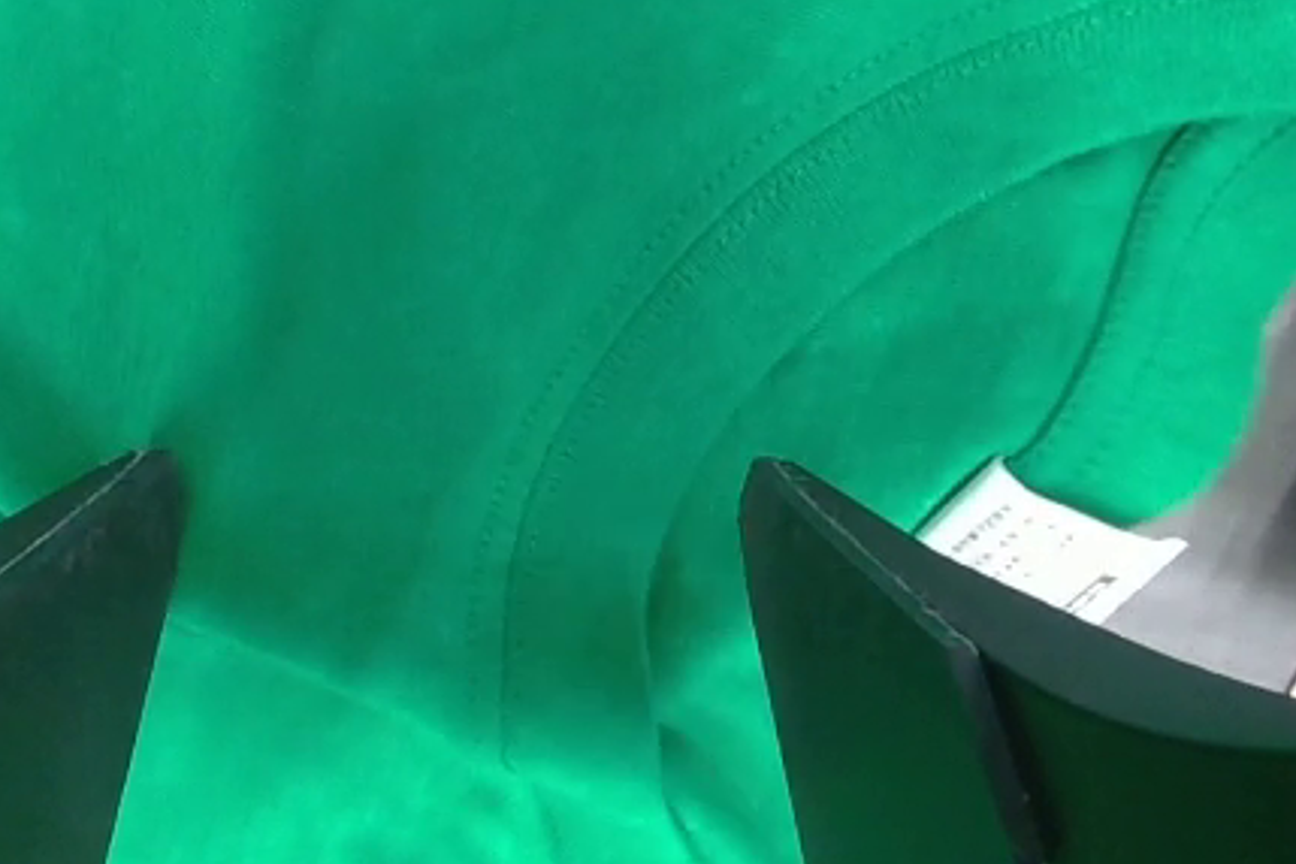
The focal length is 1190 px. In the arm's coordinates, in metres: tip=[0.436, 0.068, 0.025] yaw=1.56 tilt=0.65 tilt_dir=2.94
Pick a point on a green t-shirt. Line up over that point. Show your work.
Green t-shirt: at (472, 83)
Going straight down, the gripper lands at: (445, 473)
Offset right in the image: about 0.003 m
Offset up in the image: about 0.050 m
Image right, in the arm's axes = (cos(yaw), sin(yaw)) = (cos(1.56), sin(1.56)) = (0.011, 1.000)
Image up, in the arm's axes = (-sin(yaw), cos(yaw)) = (-1.000, 0.011)
Move = offset right * image right + offset up * image up = 0.003 * (0.011, 1.000) + 0.050 * (-1.000, 0.011) = (-0.050, 0.004) m
Target = tip + move = (0.436, 0.068) + (-0.050, 0.004) = (0.386, 0.072) m
Distance to move = sqrt((-0.050)^2 + 0.004^2) = 0.050 m
Lined up before the move (within 0.02 m)? 0.050 >= 0.02, so no
